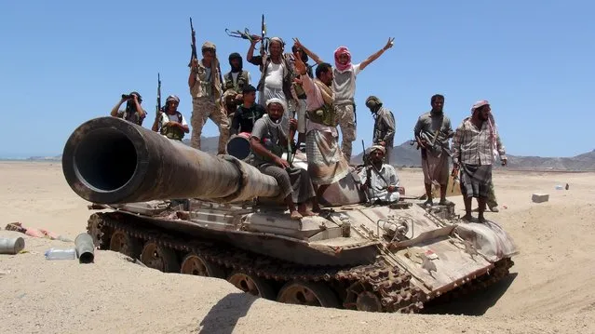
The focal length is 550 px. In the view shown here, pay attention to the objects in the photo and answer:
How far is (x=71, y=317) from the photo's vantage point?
5789 mm

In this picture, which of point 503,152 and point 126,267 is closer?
point 126,267

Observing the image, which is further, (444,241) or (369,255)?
(444,241)

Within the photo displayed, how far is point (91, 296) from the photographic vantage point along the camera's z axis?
6.34 meters

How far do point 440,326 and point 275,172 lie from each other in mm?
2507

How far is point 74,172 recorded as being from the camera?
9.81 feet

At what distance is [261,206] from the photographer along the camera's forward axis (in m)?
7.26

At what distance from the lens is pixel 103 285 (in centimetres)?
672

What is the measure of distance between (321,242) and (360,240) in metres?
0.49

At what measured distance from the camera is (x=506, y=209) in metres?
13.1

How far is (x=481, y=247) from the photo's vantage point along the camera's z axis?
788cm

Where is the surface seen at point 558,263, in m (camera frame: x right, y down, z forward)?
(4.30, 1.60, 9.05)

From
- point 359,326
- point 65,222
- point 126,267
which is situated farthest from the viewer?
point 65,222

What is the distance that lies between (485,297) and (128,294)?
529 centimetres

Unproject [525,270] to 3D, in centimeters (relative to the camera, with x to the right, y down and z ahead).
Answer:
(382, 173, 920)

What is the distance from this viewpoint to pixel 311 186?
6727 mm

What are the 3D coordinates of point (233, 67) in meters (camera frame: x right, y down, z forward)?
(-1.20, -1.85, 10.23)

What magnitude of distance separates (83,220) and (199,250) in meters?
10.7

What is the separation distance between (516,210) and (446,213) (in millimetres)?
5035

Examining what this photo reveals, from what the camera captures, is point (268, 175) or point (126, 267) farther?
point (126, 267)

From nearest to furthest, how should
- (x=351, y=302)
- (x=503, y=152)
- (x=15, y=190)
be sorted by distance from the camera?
(x=351, y=302), (x=503, y=152), (x=15, y=190)

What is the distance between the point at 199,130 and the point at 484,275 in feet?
18.2

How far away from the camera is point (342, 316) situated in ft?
16.4
